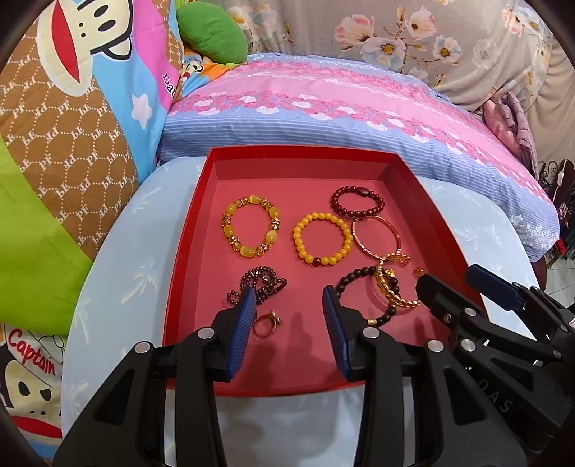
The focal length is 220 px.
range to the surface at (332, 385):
98 mm
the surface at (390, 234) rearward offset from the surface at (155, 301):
63 mm
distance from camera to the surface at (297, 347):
155 mm
